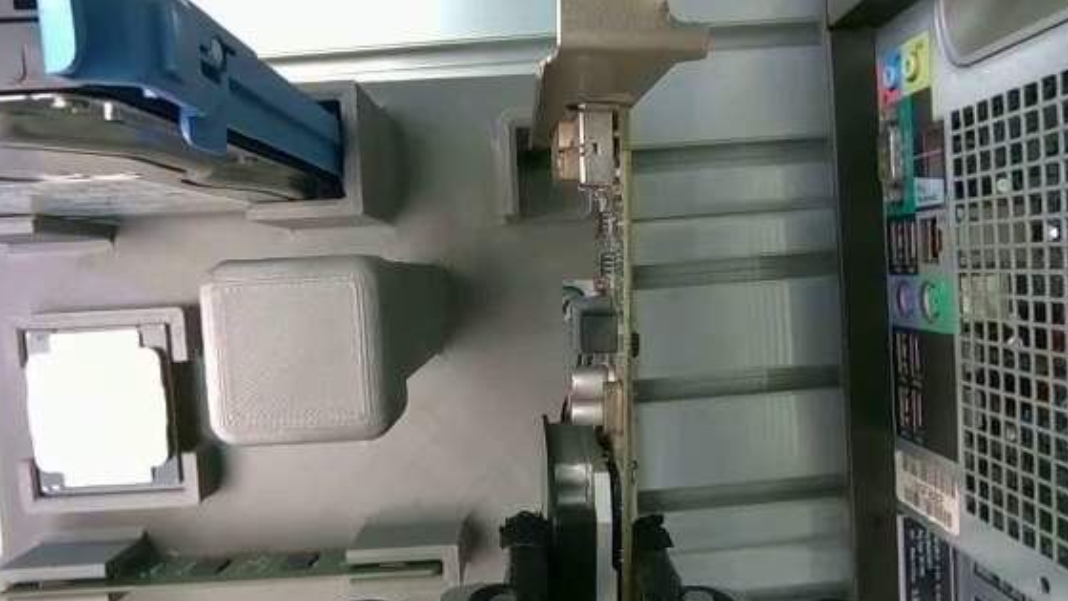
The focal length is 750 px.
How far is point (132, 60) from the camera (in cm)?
9.9
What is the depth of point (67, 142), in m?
0.11
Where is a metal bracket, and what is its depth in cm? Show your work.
Position in the image: (620, 35)
Endpoints: (557, 46), (706, 51)
Size in pixels = √((706 - 557)² + (51 - 46)²) = 149 px
True size ≈ 2.4 cm
Distance from the camera = focal length · true size / size in pixels = 750 · 2.4 / 149 = 12.1 cm
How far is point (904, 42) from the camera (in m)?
0.23
